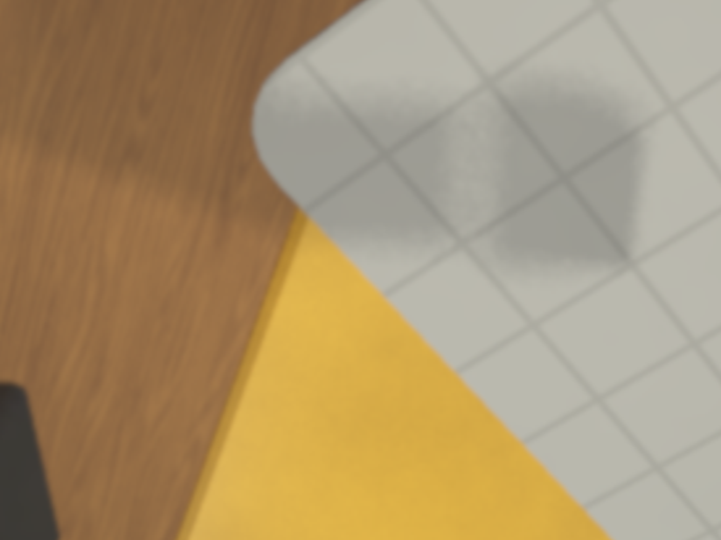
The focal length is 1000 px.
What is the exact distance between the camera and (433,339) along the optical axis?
6.74 inches

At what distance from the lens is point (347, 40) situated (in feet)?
0.48

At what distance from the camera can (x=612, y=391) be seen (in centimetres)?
17.4

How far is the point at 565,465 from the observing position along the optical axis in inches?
7.22

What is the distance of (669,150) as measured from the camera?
14.9cm

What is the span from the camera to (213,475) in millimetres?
194

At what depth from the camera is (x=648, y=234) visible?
15.7 cm

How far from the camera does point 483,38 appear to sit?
0.468 feet
